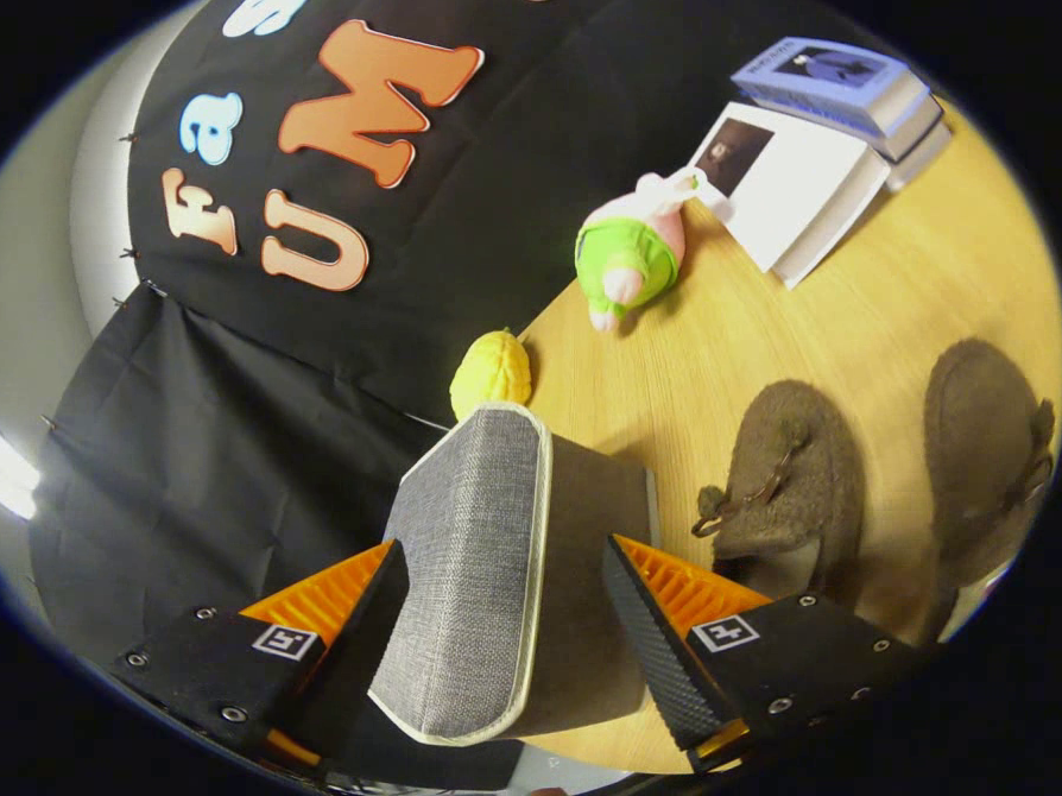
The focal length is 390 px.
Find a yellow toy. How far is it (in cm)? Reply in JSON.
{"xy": [492, 373], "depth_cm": 60.3}
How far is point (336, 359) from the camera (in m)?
1.153
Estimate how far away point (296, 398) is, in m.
1.088
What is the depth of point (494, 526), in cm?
21.2
